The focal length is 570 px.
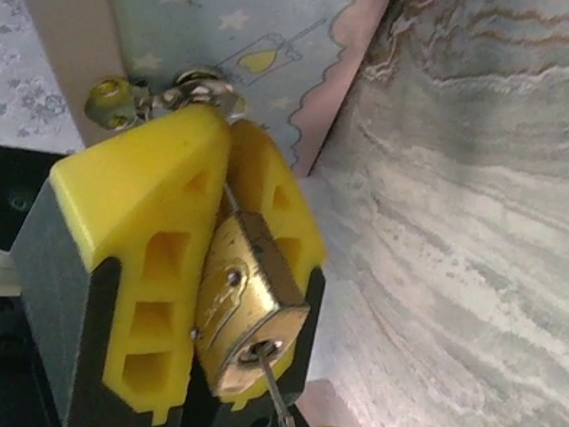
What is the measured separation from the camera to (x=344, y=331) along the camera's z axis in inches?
8.27

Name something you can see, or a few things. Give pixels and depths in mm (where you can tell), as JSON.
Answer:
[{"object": "brass padlock", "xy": [247, 282], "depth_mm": 110}, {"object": "thin silvery key", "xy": [280, 401]}]

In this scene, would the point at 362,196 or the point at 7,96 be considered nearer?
the point at 362,196

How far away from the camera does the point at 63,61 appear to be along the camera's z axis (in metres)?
0.117

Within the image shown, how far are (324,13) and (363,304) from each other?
9.3cm

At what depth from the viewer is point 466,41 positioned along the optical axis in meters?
0.106

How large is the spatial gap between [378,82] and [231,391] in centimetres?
8.5

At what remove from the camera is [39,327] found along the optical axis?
0.123 meters

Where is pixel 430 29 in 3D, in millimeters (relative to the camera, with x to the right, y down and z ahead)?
(30, -38, 118)

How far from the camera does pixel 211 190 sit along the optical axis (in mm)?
116

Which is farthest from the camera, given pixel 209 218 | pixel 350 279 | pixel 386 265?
pixel 350 279

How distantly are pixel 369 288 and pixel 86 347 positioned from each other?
0.314 ft

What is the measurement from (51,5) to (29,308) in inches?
2.60

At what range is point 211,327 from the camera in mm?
116

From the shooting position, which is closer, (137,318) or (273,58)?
(137,318)

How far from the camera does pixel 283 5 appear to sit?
4.87 inches

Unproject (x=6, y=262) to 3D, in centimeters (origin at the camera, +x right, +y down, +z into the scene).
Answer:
(-8.7, 1.5, 17.9)

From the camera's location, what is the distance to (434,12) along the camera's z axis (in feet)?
0.380
